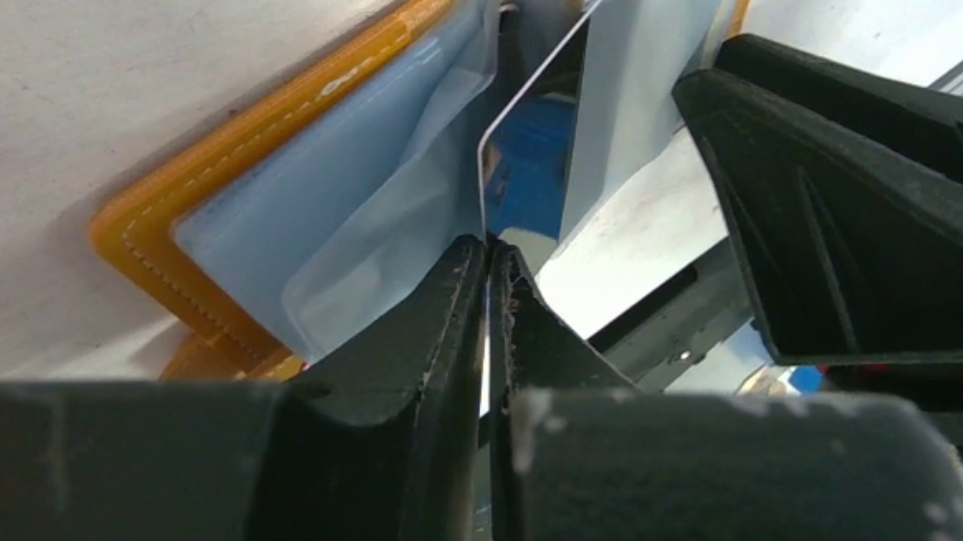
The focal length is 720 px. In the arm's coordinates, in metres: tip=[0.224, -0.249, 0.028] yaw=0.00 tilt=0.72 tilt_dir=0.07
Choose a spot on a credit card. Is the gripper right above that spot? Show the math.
Credit card: pixel (530, 169)
Where the gripper would land: (465, 233)
Error right in the image: about 0.019 m
Error up in the image: about 0.006 m
Image right, in the arm's axes = (cos(yaw), sin(yaw)) = (cos(0.00), sin(0.00)) = (1.000, 0.000)
Image up, in the arm's axes = (-sin(yaw), cos(yaw)) = (0.000, 1.000)
Move = error right * image right + error up * image up = 0.019 * (1.000, 0.000) + 0.006 * (0.000, 1.000) = (0.019, 0.006) m
New position = tip + move = (0.224, -0.249) + (0.019, 0.006) = (0.243, -0.243) m
Length of the move = sqrt(0.019^2 + 0.006^2) = 0.01992 m
Lined up (within 0.02 m)? 0.01992 < 0.02, so yes
